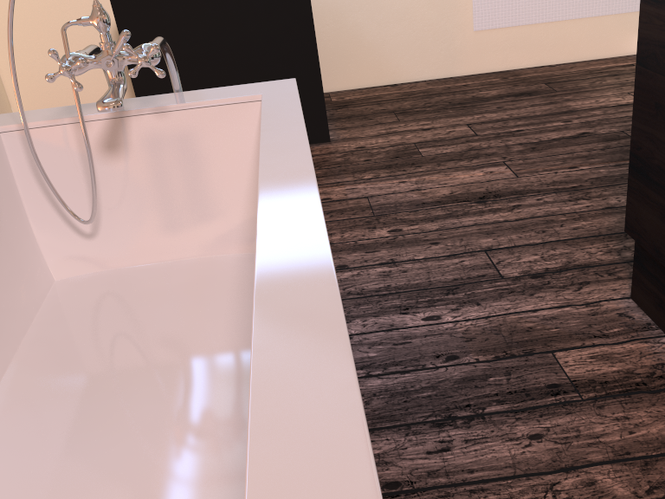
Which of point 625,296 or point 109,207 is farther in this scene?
point 625,296

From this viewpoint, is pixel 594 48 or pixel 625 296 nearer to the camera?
pixel 625 296

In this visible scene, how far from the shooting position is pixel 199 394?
4.49 feet

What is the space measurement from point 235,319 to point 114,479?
49cm

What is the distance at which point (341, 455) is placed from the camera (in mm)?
608

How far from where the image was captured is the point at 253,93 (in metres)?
1.86

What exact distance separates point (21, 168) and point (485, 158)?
2.02 meters

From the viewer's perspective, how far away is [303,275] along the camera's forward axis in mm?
911

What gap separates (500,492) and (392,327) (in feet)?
2.23

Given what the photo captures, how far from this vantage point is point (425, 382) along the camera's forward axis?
183 cm

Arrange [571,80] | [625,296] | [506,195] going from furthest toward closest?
1. [571,80]
2. [506,195]
3. [625,296]

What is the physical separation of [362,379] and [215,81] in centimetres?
215

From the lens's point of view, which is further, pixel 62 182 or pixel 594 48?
pixel 594 48

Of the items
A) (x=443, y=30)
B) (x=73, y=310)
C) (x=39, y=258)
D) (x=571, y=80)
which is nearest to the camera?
(x=73, y=310)

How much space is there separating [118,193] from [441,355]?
895 millimetres

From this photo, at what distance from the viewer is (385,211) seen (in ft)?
9.37

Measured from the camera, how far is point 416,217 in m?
2.77

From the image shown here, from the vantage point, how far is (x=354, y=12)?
461 centimetres

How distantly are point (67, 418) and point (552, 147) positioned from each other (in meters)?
2.55

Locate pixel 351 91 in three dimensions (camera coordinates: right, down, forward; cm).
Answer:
(12, -97, 475)

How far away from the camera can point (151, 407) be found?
1.35 m

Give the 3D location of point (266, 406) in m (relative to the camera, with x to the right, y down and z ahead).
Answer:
(-0.06, 0.14, 0.68)

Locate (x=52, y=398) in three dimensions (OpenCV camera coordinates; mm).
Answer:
(-513, 272, 1412)
